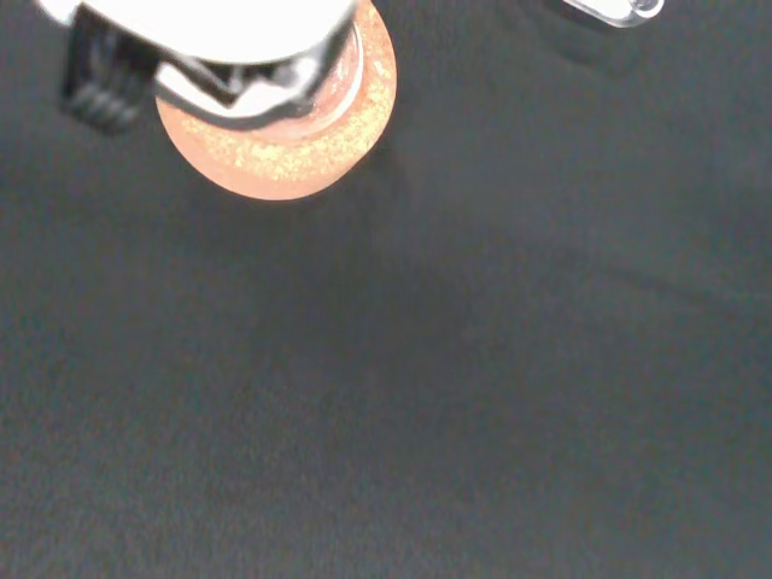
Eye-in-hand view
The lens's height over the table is 10 in.
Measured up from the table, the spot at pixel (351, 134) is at 1 in.
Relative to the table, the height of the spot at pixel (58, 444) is 0 in.
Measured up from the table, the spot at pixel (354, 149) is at 1 in.
